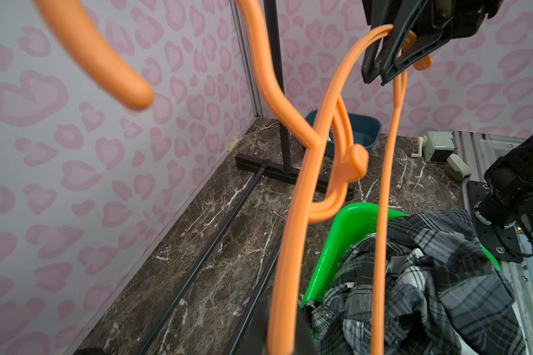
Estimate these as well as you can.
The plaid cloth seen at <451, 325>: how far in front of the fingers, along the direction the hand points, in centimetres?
Approximately 9.7 cm
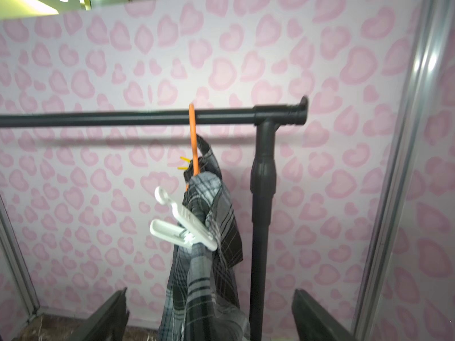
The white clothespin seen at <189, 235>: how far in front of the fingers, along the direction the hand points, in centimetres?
Approximately 6.2 cm
